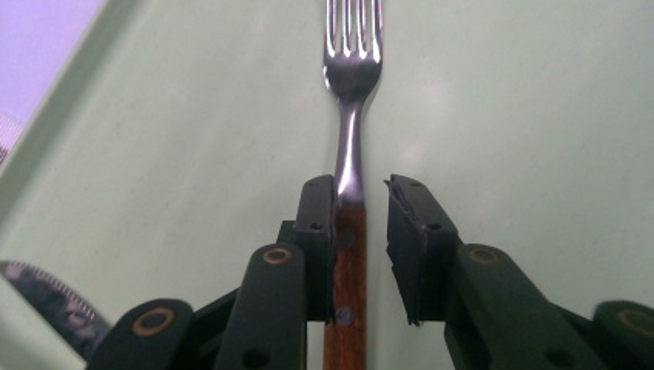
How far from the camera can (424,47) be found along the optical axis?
14.1 cm

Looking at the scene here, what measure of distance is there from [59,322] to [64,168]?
0.066 meters

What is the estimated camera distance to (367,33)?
0.144m

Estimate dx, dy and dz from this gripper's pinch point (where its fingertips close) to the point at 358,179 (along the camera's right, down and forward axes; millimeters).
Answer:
(2, -10, 11)

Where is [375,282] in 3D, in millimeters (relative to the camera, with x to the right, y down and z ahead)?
(17, 36, 122)

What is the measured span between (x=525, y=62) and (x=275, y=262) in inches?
5.13

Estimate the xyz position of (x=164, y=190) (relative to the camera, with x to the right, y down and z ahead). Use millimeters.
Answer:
(-70, 2, 143)

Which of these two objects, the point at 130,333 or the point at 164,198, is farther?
the point at 164,198

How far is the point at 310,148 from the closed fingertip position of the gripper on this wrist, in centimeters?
3.8

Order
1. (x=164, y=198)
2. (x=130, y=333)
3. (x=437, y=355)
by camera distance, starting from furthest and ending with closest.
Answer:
(x=164, y=198) > (x=437, y=355) > (x=130, y=333)

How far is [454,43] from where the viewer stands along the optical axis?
0.140 m

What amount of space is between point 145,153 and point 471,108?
0.458ft

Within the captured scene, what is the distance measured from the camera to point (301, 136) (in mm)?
140

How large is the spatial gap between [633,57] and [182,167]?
0.188 meters

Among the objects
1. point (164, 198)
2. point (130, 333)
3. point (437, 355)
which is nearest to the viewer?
point (130, 333)

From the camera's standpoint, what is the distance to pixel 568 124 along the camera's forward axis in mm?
130

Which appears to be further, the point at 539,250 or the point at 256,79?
the point at 256,79

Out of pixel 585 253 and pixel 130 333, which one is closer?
pixel 130 333

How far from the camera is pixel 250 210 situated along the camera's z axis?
0.452ft

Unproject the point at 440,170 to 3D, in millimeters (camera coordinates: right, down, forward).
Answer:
(45, -6, 132)

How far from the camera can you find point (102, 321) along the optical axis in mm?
137

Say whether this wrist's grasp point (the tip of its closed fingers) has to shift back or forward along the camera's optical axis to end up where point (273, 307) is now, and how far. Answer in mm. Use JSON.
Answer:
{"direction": "back", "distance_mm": 54}

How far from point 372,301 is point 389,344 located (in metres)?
0.017

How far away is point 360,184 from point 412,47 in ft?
0.216

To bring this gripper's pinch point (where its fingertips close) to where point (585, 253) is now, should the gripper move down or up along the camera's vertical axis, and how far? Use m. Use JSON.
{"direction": "down", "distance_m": 0.018}

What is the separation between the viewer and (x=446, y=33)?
5.55 inches

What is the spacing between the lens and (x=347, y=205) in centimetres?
11.7
